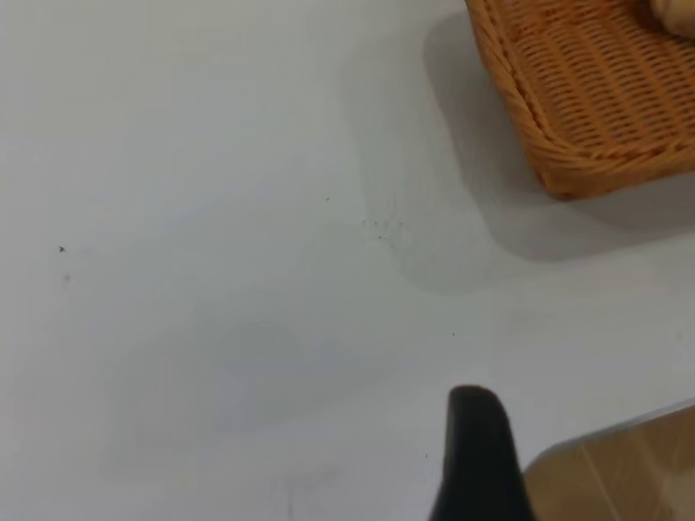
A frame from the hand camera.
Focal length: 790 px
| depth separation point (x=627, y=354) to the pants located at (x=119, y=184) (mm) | Not visible. |
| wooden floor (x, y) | (x=661, y=488) |
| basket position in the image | (x=597, y=87) |
